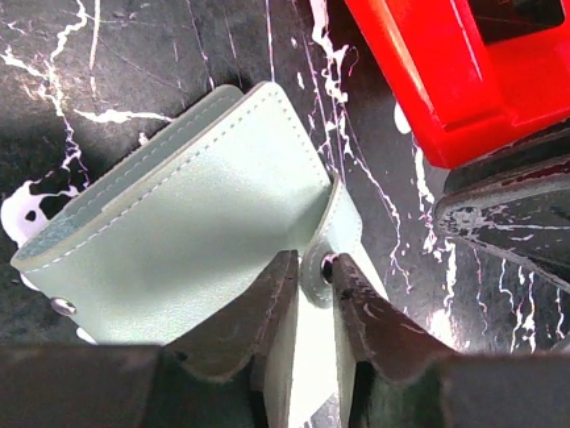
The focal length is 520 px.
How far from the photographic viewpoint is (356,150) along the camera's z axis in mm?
183

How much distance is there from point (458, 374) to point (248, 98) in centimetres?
11.4

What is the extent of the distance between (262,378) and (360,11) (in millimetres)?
106

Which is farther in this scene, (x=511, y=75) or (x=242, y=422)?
(x=511, y=75)

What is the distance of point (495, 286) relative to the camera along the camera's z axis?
9.91 inches

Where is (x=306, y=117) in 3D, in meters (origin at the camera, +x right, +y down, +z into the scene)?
(0.007, -0.032, 0.168)

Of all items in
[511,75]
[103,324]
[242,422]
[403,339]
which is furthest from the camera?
[511,75]

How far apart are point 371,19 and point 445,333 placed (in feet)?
0.521

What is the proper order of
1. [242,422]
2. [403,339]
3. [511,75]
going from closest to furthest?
[242,422], [403,339], [511,75]

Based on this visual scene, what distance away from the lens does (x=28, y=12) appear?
0.395 feet

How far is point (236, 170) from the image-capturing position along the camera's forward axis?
139 mm

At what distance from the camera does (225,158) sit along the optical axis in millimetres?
136

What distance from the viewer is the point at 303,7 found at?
0.157m

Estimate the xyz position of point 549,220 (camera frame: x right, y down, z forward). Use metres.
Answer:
(0.071, 0.002, 0.133)

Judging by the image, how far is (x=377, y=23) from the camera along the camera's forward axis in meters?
0.136

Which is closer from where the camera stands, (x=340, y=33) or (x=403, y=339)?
(x=403, y=339)

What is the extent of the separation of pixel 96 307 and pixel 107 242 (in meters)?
0.018

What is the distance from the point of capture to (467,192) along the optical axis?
0.475 feet

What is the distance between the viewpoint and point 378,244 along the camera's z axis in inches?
7.87

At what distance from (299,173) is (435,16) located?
5.8 cm

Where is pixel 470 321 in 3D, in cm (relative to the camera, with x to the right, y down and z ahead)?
(9.1, 5.3, 24.7)

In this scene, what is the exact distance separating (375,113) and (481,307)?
12.4 cm
